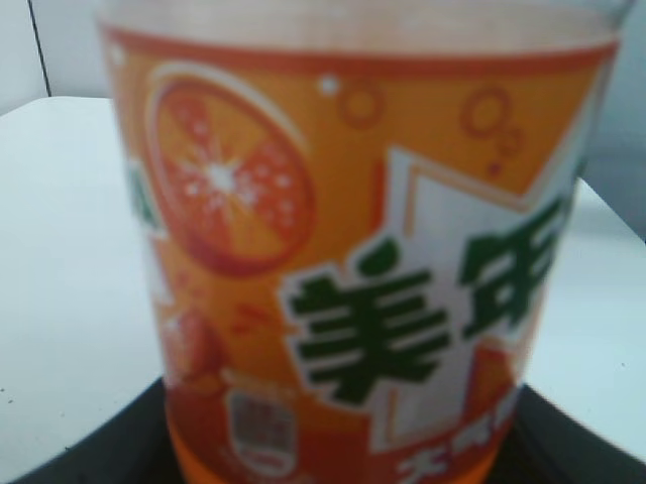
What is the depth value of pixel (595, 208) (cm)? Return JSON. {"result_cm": 37.0}
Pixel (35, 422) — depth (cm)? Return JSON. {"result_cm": 18.8}
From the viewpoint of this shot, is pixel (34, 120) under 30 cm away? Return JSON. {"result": false}
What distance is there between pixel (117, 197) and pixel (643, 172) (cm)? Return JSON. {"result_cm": 52.9}
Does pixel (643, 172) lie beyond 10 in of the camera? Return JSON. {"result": true}
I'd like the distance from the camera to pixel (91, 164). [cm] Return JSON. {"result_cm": 41.2}
